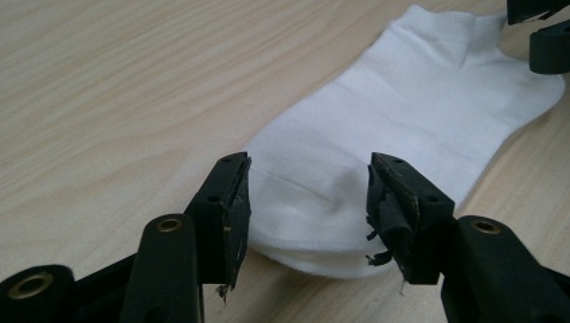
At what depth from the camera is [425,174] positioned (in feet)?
0.39

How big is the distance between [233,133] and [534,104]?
0.527 ft

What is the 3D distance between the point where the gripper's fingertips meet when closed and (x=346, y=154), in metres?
0.02

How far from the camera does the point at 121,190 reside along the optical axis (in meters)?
0.12

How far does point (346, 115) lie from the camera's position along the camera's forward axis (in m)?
0.13

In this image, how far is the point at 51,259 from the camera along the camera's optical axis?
10.4cm

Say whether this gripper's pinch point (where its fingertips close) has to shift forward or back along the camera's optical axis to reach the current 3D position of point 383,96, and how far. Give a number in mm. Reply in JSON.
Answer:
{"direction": "forward", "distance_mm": 33}

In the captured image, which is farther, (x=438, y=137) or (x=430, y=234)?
(x=438, y=137)

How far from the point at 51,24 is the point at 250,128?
0.436ft

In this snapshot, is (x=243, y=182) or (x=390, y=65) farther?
(x=390, y=65)

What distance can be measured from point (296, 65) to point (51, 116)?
123 millimetres

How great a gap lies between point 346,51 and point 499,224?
136mm

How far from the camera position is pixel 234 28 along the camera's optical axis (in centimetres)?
17.6

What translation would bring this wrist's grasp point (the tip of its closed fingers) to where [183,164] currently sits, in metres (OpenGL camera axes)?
(-0.054, 0.005, -0.015)

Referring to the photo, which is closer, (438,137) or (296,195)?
(296,195)

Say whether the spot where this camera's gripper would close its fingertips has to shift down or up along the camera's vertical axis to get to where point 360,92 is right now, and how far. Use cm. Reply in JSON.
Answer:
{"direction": "up", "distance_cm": 4.1}

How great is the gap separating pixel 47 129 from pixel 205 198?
4.22 inches

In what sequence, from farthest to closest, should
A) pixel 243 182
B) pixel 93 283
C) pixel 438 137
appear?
1. pixel 438 137
2. pixel 243 182
3. pixel 93 283

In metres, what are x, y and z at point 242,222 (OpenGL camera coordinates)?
(-0.012, -0.018, -0.086)

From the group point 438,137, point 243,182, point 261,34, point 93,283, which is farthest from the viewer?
point 261,34

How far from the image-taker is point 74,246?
0.11 metres

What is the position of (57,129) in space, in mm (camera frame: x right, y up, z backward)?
(-102, 14, -130)

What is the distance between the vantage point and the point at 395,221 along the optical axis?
0.07 meters

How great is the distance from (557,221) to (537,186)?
17 millimetres

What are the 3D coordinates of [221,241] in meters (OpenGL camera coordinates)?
(-0.015, -0.020, -0.071)

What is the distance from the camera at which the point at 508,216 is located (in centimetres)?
12.8

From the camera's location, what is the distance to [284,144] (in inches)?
4.63
